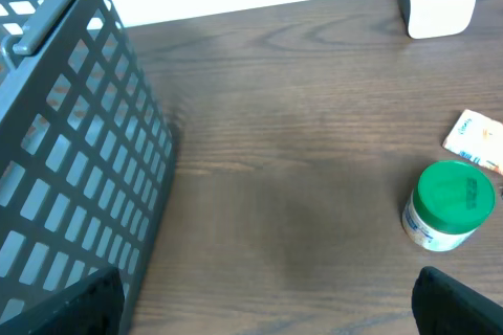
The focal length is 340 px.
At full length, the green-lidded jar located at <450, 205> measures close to 96 millimetres.
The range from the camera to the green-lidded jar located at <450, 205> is 304 millimetres.
